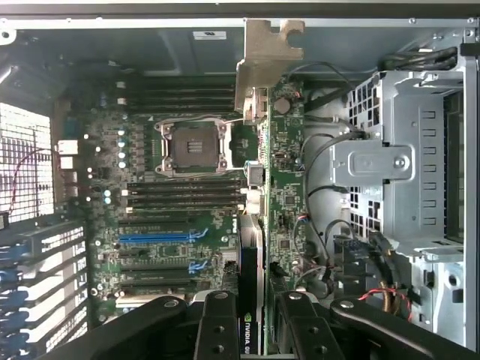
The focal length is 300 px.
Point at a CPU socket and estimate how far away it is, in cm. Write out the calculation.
Position in the image: (193, 144)
Edges: (161, 147), (227, 146)
Size in pixels = sqrt((227 - 161)**2 + (147 - 146)**2) = 66 px
Real size ~ 8.5 cm
Depth = focal length * real size / size in pixels = 300 * 8.5 / 66 = 38.6 cm
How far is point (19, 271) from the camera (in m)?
0.269
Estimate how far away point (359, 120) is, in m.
0.365
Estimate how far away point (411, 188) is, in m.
0.311
